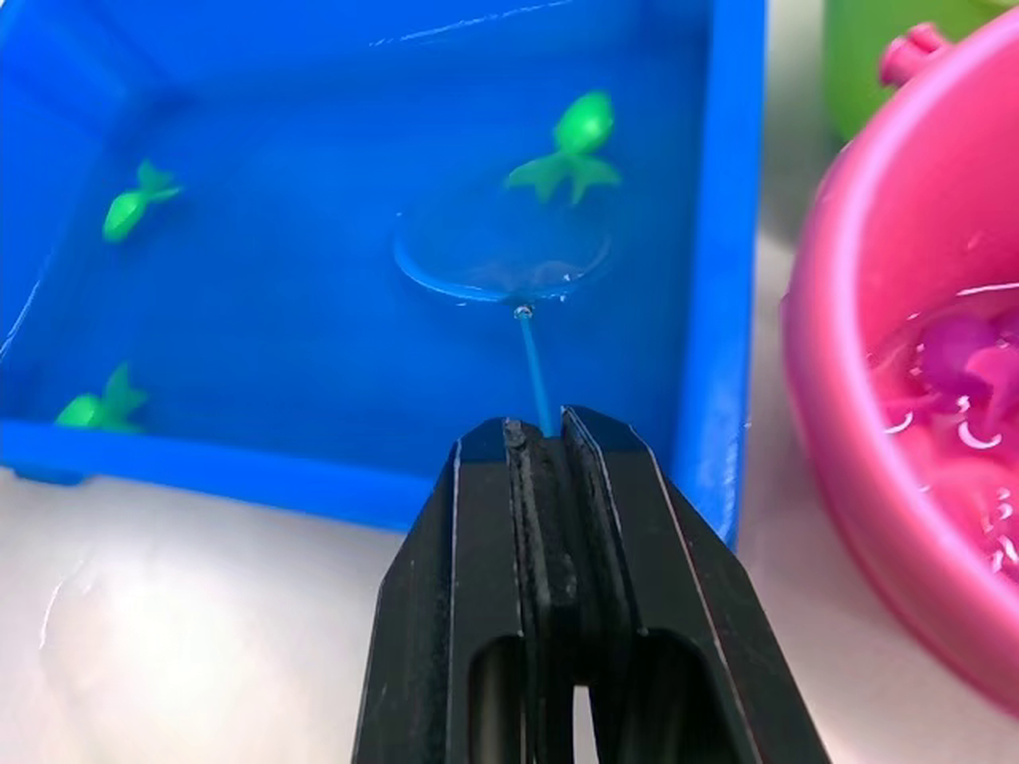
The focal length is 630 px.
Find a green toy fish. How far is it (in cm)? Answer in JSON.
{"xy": [156, 187], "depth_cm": 26.2}
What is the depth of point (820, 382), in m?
0.091
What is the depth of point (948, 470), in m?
0.140
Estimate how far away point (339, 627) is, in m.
0.178
